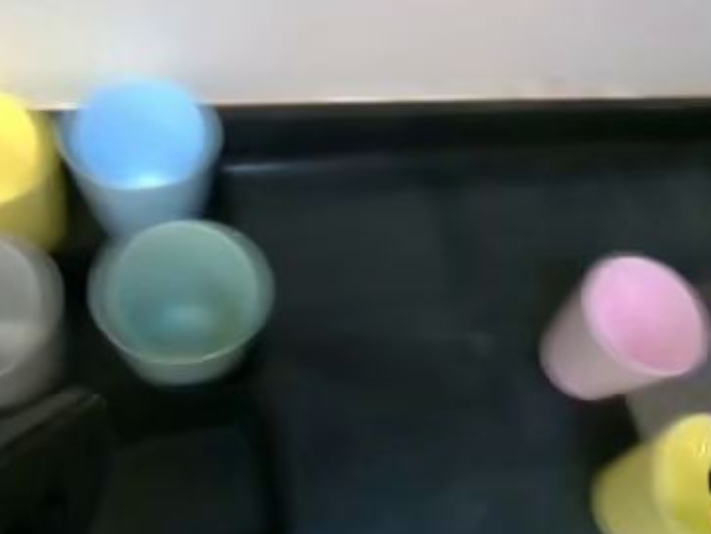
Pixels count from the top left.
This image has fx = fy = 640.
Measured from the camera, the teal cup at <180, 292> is 12.7 inches away.
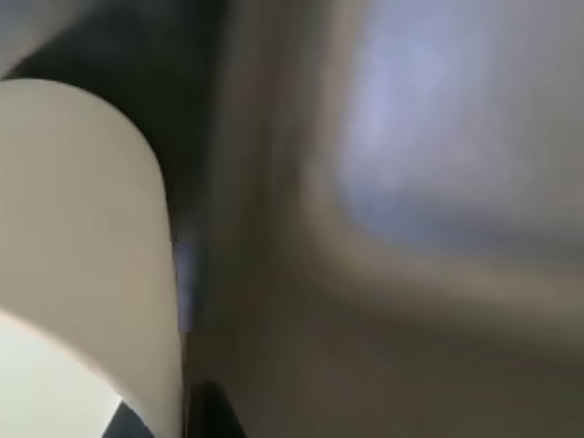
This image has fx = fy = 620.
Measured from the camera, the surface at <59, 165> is 4.0 inches away.
